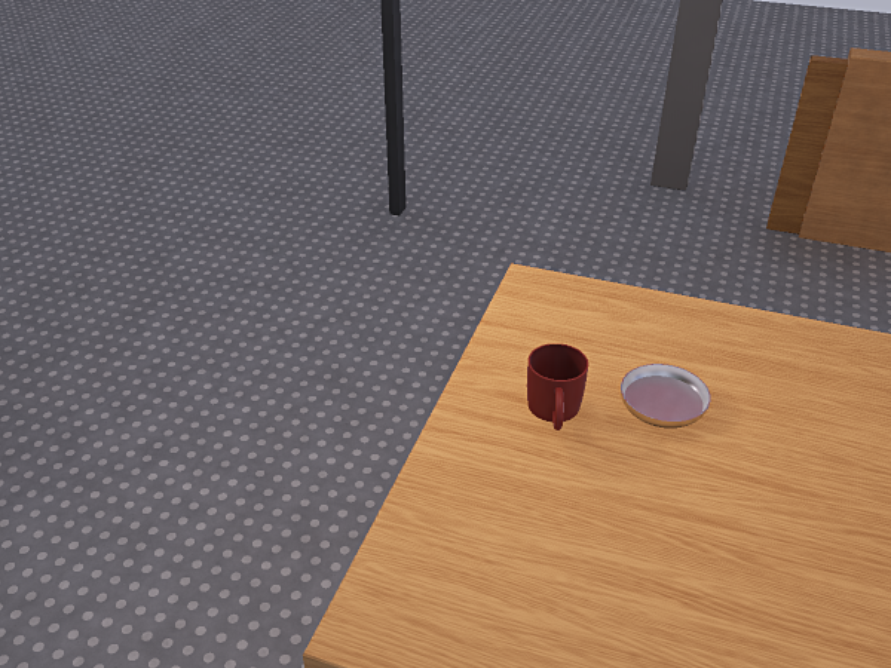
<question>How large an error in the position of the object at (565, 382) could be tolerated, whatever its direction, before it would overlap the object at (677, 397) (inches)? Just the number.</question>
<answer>2</answer>
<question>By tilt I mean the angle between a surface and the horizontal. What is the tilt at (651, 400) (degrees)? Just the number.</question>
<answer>0</answer>
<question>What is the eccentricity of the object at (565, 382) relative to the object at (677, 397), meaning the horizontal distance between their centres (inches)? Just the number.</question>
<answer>6</answer>
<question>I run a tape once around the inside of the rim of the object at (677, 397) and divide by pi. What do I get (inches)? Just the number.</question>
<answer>4</answer>
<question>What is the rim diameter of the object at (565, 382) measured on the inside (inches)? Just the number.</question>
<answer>3</answer>
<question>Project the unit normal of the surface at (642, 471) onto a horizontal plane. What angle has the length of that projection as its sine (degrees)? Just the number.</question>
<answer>0</answer>
